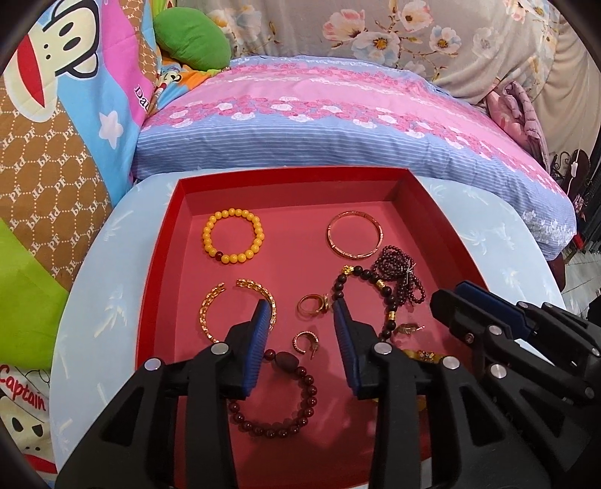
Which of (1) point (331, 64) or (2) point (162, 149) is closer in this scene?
(2) point (162, 149)

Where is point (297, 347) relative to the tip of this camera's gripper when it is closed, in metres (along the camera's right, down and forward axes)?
(-0.002, 0.038, 0.022)

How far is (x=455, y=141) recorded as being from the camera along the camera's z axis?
0.357 m

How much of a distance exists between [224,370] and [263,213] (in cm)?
18.1

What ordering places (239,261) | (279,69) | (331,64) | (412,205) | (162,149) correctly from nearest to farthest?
(239,261) → (412,205) → (162,149) → (279,69) → (331,64)

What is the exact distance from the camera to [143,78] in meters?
0.291

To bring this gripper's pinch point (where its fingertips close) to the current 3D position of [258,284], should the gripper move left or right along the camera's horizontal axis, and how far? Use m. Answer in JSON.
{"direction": "left", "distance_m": 0.032}

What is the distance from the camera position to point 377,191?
244 millimetres

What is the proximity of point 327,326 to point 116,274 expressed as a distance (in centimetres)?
20.9

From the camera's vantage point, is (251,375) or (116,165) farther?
(116,165)

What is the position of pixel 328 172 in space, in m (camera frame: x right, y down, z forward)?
(0.027, -0.071, 0.217)

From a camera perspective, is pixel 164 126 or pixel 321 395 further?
pixel 164 126

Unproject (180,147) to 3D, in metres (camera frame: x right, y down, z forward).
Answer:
(-0.187, -0.152, 0.304)

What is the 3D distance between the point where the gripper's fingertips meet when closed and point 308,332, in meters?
0.041

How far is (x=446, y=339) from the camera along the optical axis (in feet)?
0.509

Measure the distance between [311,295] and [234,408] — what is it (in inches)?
4.08

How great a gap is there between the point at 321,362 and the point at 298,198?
15.9 cm

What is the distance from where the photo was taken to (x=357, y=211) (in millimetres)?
238

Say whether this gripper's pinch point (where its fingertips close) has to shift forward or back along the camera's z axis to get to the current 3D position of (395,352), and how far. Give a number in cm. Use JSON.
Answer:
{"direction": "back", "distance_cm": 6.0}

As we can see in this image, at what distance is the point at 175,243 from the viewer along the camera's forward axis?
0.180 meters

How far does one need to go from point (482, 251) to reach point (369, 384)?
0.258 m

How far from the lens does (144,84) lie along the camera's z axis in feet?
0.965

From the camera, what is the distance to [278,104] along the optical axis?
0.363 m

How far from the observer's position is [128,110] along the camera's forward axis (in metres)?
0.251

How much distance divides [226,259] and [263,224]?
5.4cm

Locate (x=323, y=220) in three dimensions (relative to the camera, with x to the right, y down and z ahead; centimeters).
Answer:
(2.4, -2.4, 23.2)

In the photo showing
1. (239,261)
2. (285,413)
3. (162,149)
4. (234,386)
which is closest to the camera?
(234,386)
